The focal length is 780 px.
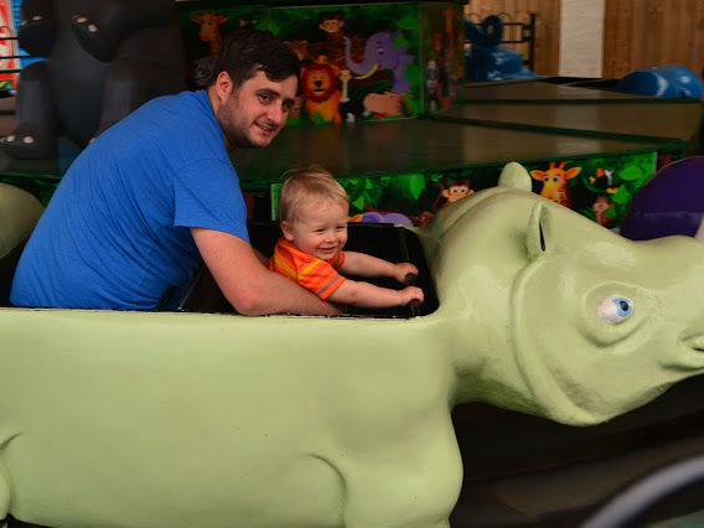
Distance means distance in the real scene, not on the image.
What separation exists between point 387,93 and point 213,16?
2.24 ft

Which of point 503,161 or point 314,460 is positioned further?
point 503,161

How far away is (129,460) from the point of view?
43.5 inches

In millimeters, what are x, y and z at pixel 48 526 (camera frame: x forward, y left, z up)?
(1179, 456, -395)

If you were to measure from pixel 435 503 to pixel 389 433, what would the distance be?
0.11m

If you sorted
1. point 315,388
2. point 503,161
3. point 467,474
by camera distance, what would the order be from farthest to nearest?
point 503,161
point 467,474
point 315,388

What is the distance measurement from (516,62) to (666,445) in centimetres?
400

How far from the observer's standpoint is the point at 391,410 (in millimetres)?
1056

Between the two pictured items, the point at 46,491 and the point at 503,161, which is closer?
the point at 46,491

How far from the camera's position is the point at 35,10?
7.17ft

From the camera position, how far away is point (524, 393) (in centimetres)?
109

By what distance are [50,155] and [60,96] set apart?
19 centimetres

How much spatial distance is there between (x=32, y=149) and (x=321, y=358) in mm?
1586

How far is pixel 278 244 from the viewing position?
4.38 feet

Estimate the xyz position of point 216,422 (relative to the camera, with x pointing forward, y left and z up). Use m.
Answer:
(1.07, 0.19, -0.22)

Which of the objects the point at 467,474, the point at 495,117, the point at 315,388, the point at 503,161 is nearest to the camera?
the point at 315,388

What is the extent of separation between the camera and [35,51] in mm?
2244

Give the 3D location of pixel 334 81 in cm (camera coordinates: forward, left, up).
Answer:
(283, 7, 66)

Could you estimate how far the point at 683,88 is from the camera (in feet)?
13.6

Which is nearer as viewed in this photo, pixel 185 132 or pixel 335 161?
pixel 185 132

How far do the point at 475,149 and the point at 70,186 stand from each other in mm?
1344

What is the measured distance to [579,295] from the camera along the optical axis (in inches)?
42.5

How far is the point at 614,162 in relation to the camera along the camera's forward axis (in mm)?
2125
